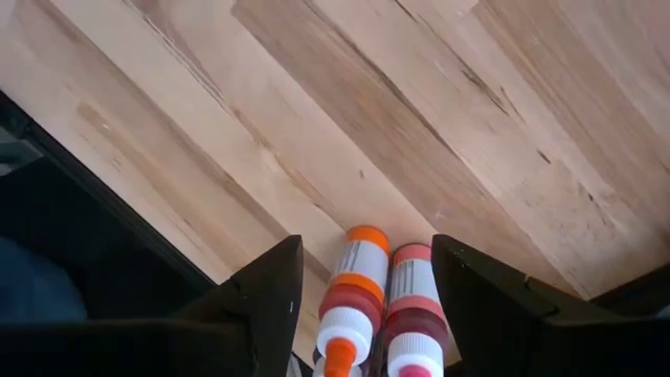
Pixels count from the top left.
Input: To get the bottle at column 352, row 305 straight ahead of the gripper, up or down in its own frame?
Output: down
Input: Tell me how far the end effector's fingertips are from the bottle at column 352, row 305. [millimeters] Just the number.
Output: 80
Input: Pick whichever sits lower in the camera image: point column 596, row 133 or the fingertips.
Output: the fingertips
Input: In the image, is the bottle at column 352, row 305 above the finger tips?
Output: no
